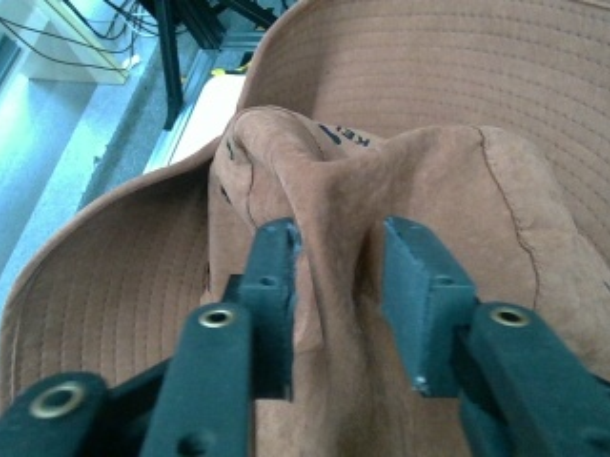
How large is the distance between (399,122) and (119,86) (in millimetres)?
1584

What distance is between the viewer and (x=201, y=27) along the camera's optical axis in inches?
52.74

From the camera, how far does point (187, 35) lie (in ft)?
4.967

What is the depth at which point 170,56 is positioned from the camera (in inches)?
49.46

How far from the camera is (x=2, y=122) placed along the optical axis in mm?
1682

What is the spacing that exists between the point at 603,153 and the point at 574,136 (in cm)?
1.4

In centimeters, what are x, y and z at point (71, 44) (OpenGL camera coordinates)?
(-76.2, 60.0, -132.7)

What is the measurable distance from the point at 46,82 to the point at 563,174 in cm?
199.6

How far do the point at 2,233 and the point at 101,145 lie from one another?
1.564 feet

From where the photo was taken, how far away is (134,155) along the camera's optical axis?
4.611ft

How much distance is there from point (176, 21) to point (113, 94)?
440mm

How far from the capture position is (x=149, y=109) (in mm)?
1455

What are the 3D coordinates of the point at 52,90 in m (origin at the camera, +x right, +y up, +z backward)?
(-1.031, 0.564, -1.660)

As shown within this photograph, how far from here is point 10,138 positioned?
1.634 metres

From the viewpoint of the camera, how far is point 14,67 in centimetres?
117.8

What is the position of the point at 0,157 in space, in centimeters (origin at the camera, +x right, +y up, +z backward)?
(-120.9, 28.4, -161.1)

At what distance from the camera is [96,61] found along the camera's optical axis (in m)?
1.420
